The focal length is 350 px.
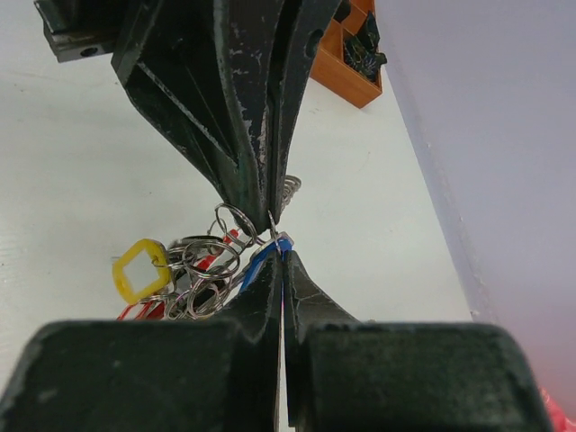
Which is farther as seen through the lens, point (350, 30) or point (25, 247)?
point (350, 30)

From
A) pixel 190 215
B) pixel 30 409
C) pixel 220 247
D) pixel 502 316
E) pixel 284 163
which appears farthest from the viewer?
pixel 502 316

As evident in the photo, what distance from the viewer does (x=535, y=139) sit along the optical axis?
1.747ft

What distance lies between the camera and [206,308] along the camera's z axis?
152 millimetres

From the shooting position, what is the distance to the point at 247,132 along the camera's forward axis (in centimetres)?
10.9

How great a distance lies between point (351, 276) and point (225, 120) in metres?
0.360

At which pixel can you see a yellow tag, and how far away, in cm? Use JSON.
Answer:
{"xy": [139, 271], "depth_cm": 16.1}

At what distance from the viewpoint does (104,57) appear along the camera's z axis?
33.8 cm

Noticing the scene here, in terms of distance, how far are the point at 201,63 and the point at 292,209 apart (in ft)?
1.026

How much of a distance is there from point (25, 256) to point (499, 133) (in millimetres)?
645

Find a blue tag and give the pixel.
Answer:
(263, 256)

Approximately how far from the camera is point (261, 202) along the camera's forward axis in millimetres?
134

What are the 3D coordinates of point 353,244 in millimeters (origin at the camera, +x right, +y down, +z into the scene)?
(87, 36, 471)

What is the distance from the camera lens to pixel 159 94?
0.443ft

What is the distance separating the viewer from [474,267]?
613 mm

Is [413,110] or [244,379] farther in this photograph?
[413,110]

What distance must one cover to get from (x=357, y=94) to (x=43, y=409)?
1.933 feet

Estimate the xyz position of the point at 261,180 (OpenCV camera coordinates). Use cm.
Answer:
(-1.0, -1.3, 12.7)

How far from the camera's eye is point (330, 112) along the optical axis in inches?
21.22
